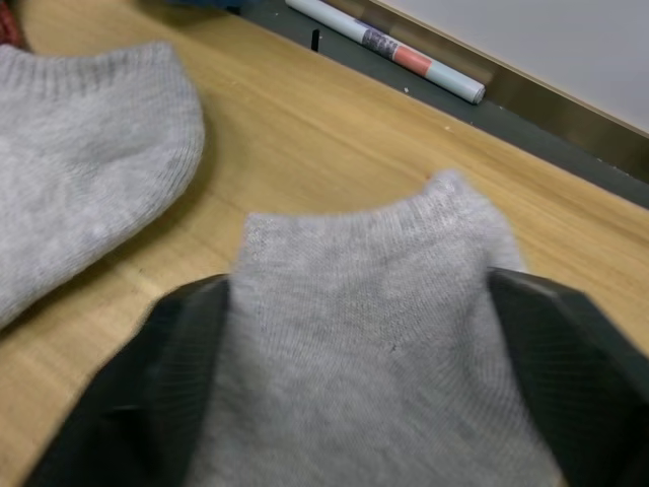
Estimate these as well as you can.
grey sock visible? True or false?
true
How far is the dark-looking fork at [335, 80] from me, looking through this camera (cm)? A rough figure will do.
The camera can't see the dark-looking fork from here.
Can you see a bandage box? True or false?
false
